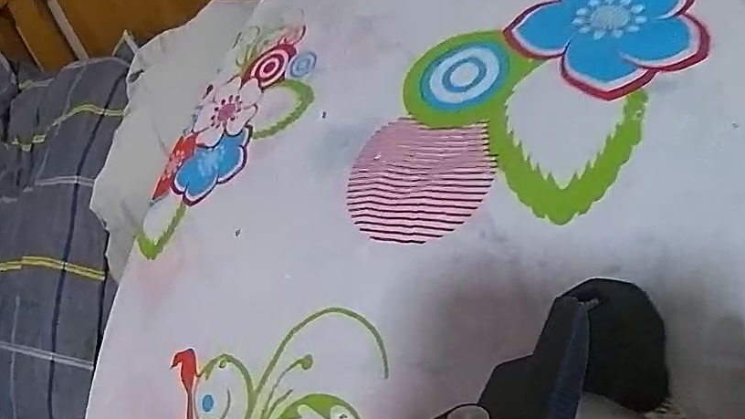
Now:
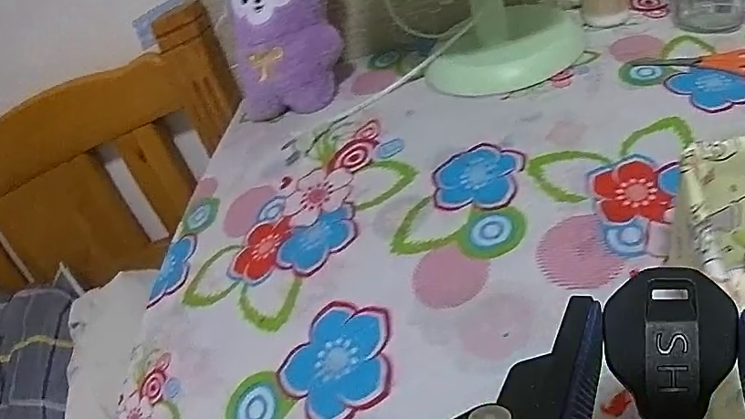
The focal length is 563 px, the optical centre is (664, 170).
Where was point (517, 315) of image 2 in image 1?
out of view
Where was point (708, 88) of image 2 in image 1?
out of view
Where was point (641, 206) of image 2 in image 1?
out of view
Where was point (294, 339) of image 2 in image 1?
out of view
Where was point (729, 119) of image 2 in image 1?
out of view
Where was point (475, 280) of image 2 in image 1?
out of view
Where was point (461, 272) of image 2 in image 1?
out of view
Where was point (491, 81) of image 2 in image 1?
out of view
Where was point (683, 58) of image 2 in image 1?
out of view
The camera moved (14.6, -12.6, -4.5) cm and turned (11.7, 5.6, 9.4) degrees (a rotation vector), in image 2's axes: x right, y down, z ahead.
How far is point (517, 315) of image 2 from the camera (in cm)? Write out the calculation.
Same point in image 1: out of view, so can't triangulate
Depth by eye ≈ 31.4 cm
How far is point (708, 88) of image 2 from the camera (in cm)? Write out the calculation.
Same point in image 1: out of view, so can't triangulate
Depth by eye ≈ 49.6 cm
